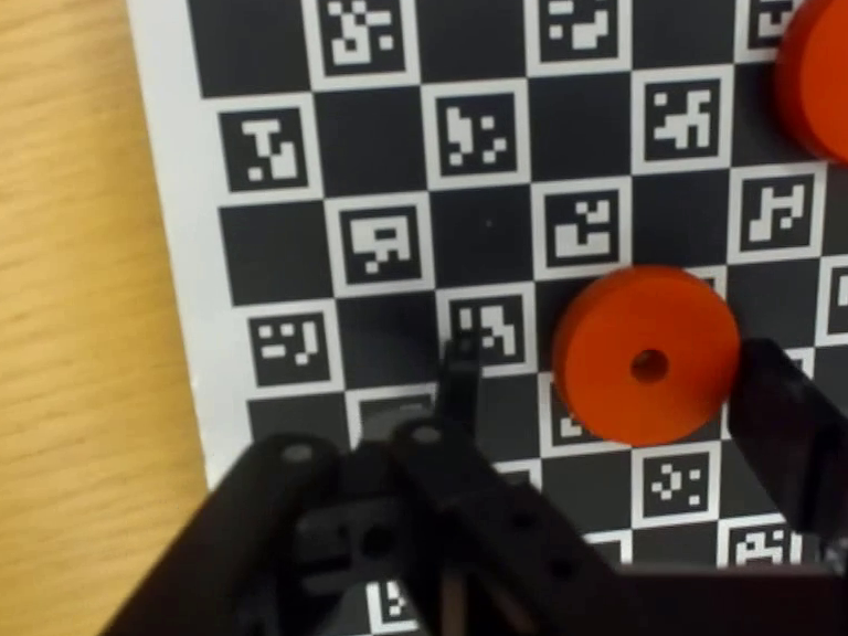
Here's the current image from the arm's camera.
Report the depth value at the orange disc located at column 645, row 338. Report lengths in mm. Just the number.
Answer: 157
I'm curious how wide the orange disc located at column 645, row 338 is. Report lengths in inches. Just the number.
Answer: 1.4
